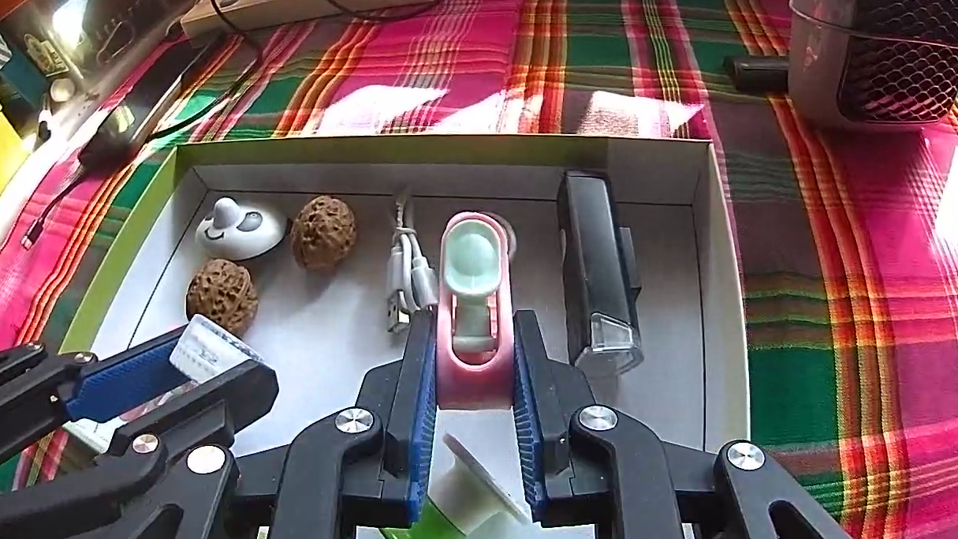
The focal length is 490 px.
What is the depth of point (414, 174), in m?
0.195
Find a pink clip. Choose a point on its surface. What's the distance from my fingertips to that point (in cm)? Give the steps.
Where the fingertips would meet: pixel (472, 338), depth ≈ 12.9 cm
Pink clip: pixel (478, 378), depth ≈ 10.5 cm
Forward = object depth - fingertip depth = 10.5 - 12.9 = -2.4 cm
Right of the fingertips ≈ 0.1 cm
Down from the fingertips ≈ 0.3 cm
Straight-line distance = sqrt(forward^2 + right^2 + down^2) = sqrt((-2.4)^2 + 0.1^2 + 0.3^2) = 2.4 cm
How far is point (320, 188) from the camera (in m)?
0.213
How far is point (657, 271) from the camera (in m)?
0.164
